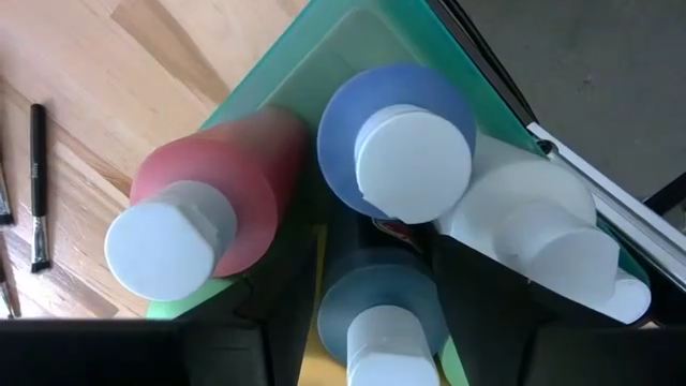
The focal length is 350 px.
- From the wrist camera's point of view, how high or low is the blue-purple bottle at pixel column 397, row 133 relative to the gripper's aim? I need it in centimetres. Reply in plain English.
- Relative to where the jaws point in the wrist view, the blue-purple bottle at pixel column 397, row 133 is 4.1 cm up.
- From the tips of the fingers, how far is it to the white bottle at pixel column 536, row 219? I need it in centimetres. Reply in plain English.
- The gap from the gripper tips to the white bottle at pixel column 536, row 219 is around 4.7 cm.
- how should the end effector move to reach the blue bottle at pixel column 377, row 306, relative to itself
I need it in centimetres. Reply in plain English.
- The hand-frame displacement from the fingertips to the blue bottle at pixel column 377, row 306 is 0.0 cm to the right, 1.6 cm down and 0.3 cm back.
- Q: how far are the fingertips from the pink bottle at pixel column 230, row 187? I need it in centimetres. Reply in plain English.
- The pink bottle at pixel column 230, row 187 sits 4.9 cm from the gripper's fingertips.
